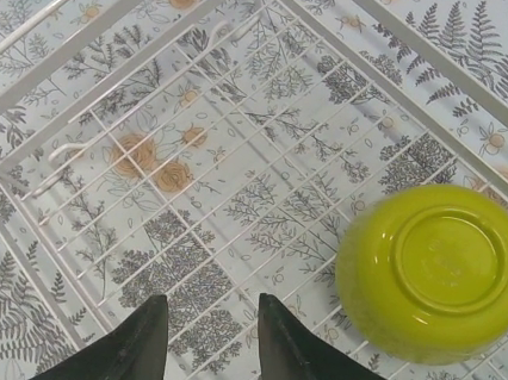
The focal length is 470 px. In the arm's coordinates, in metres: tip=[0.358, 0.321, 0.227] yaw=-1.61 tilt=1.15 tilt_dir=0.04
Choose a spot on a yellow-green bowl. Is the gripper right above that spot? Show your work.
Yellow-green bowl: at (434, 266)
Where the gripper would land: (260, 344)
Error right in the picture ≈ 0.101 m
Error up in the picture ≈ 0.034 m
Picture right, in the arm's axes = (cos(yaw), sin(yaw)) = (cos(-1.61), sin(-1.61)) = (-0.039, -0.999)
Picture up, in the arm's axes = (-sin(yaw), cos(yaw)) = (0.999, -0.039)
Move = error right × picture right + error up × picture up = 0.101 × (-0.039, -0.999) + 0.034 × (0.999, -0.039) = (0.030, -0.102) m
Goal = tip + move = (0.358, 0.321) + (0.030, -0.102) = (0.388, 0.219) m
Distance to move = √(0.030² + (-0.102)²) = 0.106 m
Lined up (within 0.02 m)? 0.106 ≥ 0.02, so no
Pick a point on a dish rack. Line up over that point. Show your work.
Dish rack: at (122, 185)
Where the gripper would land: (260, 344)
Error right in the picture ≈ -0.113 m
Error up in the picture ≈ 0.132 m
Picture right, in the arm's axes = (cos(yaw), sin(yaw)) = (cos(-1.61), sin(-1.61)) = (-0.039, -0.999)
Picture up, in the arm's axes = (-sin(yaw), cos(yaw)) = (0.999, -0.039)
Move = error right × picture right + error up × picture up = -0.113 × (-0.039, -0.999) + 0.132 × (0.999, -0.039) = (0.136, 0.108) m
Goal = tip + move = (0.358, 0.321) + (0.136, 0.108) = (0.494, 0.429) m
Distance to move = √(0.136² + 0.108²) = 0.174 m
Already lined up (within 0.02 m)? 0.174 ≥ 0.02, so no
